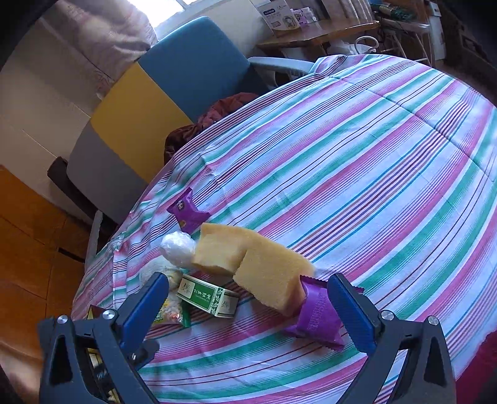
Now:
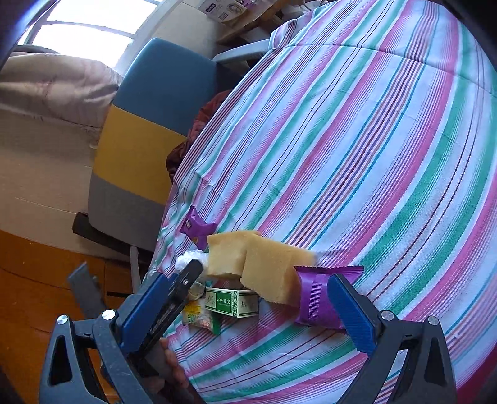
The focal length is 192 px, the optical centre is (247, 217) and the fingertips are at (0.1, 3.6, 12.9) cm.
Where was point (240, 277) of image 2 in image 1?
[234, 274]
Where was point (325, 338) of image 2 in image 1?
[308, 351]
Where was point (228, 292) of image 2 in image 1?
[211, 287]
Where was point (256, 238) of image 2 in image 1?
[262, 239]
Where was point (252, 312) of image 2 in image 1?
[229, 314]
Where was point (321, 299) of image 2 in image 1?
[323, 310]
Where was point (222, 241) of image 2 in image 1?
[218, 233]
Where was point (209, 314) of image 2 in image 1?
[179, 304]
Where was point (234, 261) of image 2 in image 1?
[228, 256]
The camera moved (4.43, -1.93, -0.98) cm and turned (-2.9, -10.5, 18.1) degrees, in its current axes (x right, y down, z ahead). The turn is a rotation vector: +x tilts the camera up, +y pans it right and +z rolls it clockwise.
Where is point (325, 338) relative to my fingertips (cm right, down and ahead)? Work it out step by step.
Same point in image 1: (308, 351)
Lens distortion: too large to triangulate
Depth by eye ≈ 13.7 cm
Right of the camera ≈ 7.0 cm
Down from the camera ≈ 10.9 cm
From the fingertips = (right, down, depth) - fingertips = (7.0, 10.9, 13.7) - (0.1, 3.6, 12.9) = (6.9, 7.3, 0.8) cm
Would the fingertips close on that exact spot? no
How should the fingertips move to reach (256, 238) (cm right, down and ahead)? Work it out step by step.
Same point in image 1: (262, 239)
Lens distortion: small
Corrected for the turn = (262, 239) rotated by (2.9, 10.5, -18.1) degrees = (302, 218)
Disparity in x = 302 - 256 = 46 px
Pixels from centre = 302 - 247 = 55 px
Depth = (focal length * move right - pixels from centre * move ahead) / disparity = (192 * 4.43 - 55 * (-0.98)) / 46 = (850.56 - (-53.9)) / 46 = 904.46 / 46 = 19.7 cm
Right of the camera = (x - centre x) * depth / focal length = (256 - 247) * 19.7 / 192 = 0.9 cm
Down from the camera = (y - centre y) * depth / focal length = (238 - 217) * 19.7 / 192 = 2.2 cm
From the fingertips = (right, down, depth) - fingertips = (0.9, 2.2, 19.7) - (0.1, 3.6, 12.9) = (0.8, -1.4, 6.8) cm
Would the fingertips close on that exact spot? no
